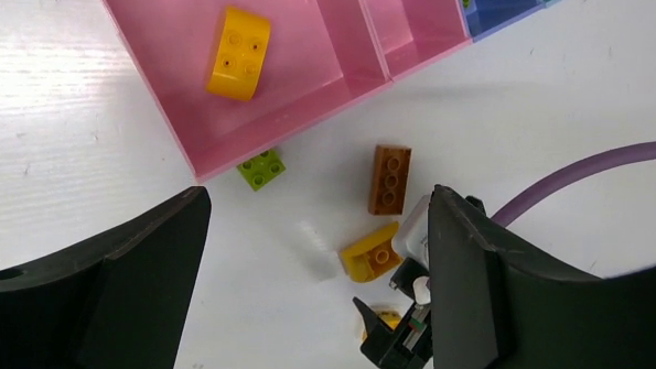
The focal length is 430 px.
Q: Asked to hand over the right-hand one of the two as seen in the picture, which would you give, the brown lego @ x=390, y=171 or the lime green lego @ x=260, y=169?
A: The brown lego
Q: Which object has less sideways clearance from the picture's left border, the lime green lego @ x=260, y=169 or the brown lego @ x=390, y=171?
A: The lime green lego
